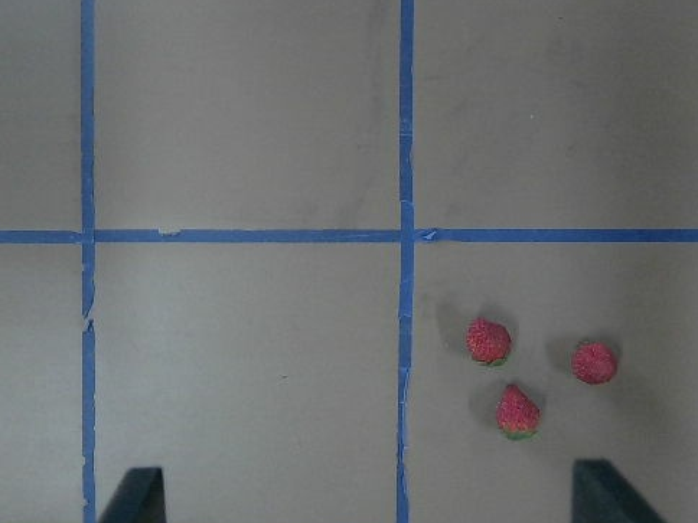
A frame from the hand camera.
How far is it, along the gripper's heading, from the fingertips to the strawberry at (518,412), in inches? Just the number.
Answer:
12.6
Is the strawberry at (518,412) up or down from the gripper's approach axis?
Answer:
down
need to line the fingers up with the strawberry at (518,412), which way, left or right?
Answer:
right
